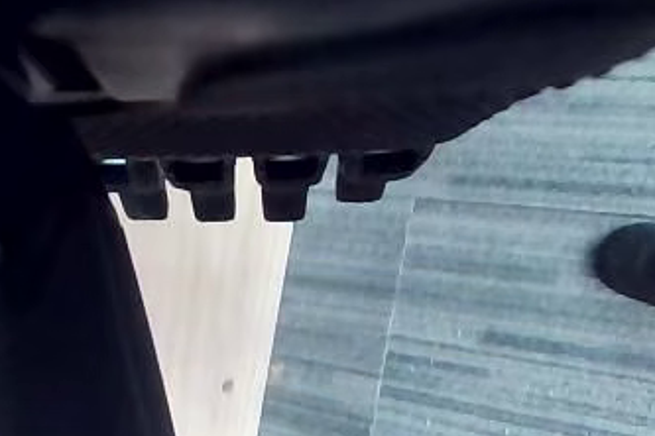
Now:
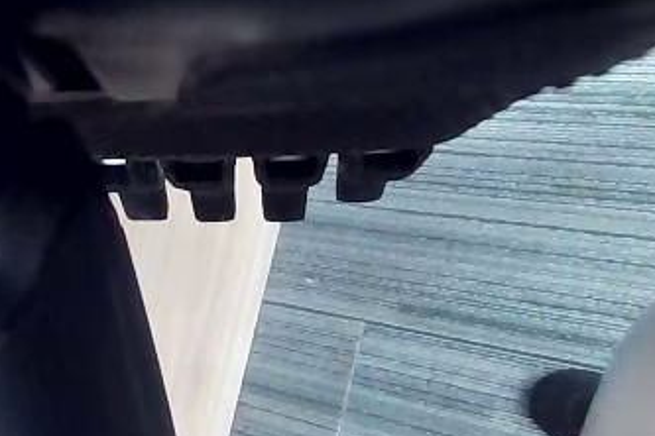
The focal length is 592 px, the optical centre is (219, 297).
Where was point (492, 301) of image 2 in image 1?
[551, 162]
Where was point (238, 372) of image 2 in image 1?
[282, 264]
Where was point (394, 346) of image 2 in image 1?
[448, 221]
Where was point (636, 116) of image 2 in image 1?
out of view
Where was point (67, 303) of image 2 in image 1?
on the gripper
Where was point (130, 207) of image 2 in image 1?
on the gripper
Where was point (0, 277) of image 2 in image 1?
on the gripper
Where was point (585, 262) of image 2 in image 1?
[648, 111]
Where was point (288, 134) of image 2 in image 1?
on the gripper
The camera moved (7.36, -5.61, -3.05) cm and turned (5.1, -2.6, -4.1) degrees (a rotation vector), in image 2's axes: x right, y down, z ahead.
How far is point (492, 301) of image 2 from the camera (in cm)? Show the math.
Same point in image 1: (551, 162)
Lens distortion: small
Corrected for the turn = (551, 162) rotated by (-5.1, 2.6, 4.1) degrees = (589, 239)
Disparity in x = 589 − 492 = 97 px
Pixels from centre = 589 − 219 = 370 px
Depth = (focal length × move right − pixels from centre × move ahead) / disparity = (592 × 7.36 − 370 × (-3.05)) / 97 = (4357.12 − (-1128.5)) / 97 = 5485.62 / 97 = 56.6 cm
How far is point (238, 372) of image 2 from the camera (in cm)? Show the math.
Same point in image 1: (282, 264)
Lens distortion: small
Corrected for the turn = (282, 264) rotated by (-5.1, 2.6, 4.1) degrees = (310, 322)
Disparity in x = 310 − 238 = 72 px
Pixels from centre = 310 − 219 = 91 px
Depth = (focal length × move right − pixels from centre × move ahead) / disparity = (592 × 7.36 − 91 × (-3.05)) / 72 = (4357.12 − (-277.55)) / 72 = 4634.67 / 72 = 64.4 cm
